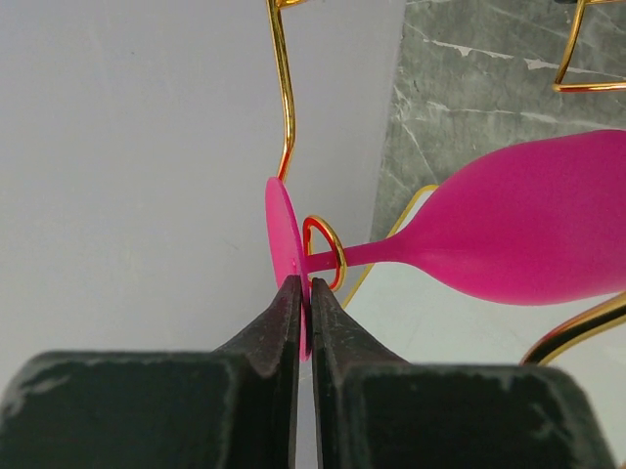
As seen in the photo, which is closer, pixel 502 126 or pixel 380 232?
pixel 502 126

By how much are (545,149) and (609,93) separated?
155mm

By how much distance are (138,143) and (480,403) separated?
0.37 metres

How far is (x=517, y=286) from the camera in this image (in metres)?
0.16

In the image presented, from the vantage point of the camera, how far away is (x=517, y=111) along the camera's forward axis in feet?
1.10

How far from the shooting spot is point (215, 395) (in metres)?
0.03

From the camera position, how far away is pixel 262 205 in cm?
45.2

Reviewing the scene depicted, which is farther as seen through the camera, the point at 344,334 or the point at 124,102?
the point at 124,102

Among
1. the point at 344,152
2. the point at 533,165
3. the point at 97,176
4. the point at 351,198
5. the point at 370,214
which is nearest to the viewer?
the point at 533,165

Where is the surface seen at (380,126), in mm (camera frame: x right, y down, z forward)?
(87, -139, 482)

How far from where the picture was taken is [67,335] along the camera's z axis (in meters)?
0.40

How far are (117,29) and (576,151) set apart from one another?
0.32m

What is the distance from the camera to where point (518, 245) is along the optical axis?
0.528 feet

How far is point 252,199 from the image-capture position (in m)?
0.44

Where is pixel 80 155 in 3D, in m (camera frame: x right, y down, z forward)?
(-0.198, -0.070, 0.325)

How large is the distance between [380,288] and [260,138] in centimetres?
20.8

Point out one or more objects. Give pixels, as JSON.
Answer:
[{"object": "pink wine glass", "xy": [528, 220]}, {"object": "wine glass rack", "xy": [284, 98]}]

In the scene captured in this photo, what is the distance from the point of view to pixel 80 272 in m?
0.38
